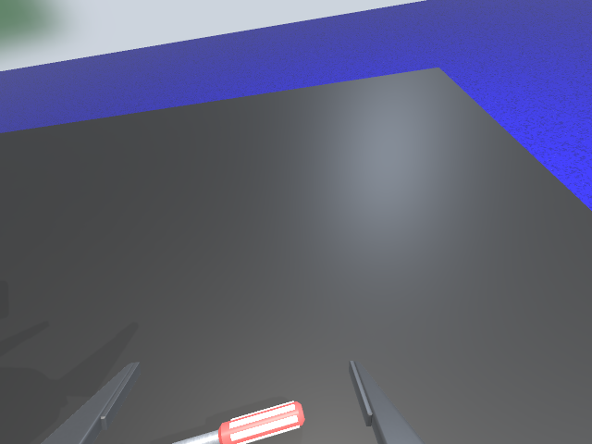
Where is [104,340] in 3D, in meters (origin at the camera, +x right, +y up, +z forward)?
(-0.200, -0.124, 0.331)

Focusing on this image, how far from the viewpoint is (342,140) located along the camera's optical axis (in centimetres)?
55.9

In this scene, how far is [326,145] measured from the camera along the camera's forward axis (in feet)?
1.814

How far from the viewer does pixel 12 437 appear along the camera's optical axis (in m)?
0.273

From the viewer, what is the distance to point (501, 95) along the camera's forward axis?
195.7 cm

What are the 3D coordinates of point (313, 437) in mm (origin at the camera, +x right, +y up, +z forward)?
(13, -166, 250)

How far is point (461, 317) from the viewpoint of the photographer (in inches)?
12.05

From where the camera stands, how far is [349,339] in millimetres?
303

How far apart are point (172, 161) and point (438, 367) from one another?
0.514 m

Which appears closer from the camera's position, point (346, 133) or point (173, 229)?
point (173, 229)

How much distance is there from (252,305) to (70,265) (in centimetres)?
26.4

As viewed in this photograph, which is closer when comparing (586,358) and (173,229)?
(586,358)

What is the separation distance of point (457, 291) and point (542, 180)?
0.223 m

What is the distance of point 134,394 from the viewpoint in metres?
0.288

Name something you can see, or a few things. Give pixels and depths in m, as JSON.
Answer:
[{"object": "screwdriver", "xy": [253, 425], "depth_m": 0.245}]

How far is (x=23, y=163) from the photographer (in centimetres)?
65.0

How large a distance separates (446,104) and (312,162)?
291 millimetres
